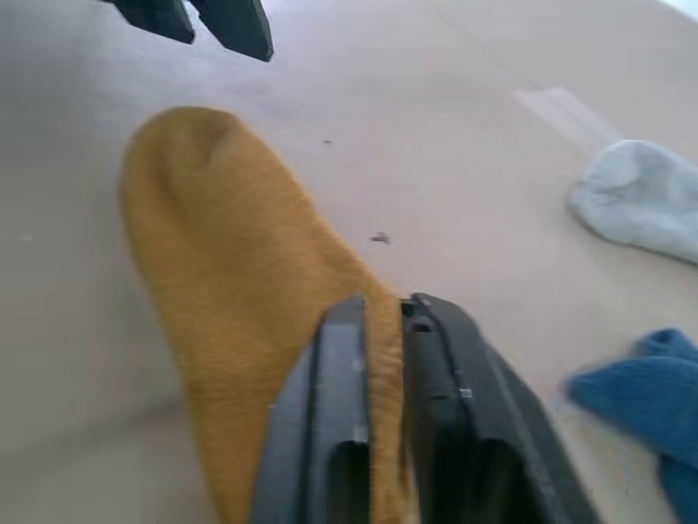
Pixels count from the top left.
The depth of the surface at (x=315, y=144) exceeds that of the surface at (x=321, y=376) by 168 mm.
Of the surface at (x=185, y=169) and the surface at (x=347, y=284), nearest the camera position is the surface at (x=347, y=284).
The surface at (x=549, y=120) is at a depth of 307 mm.
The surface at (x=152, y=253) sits 130 mm from the camera.
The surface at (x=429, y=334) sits 76 mm from the camera.
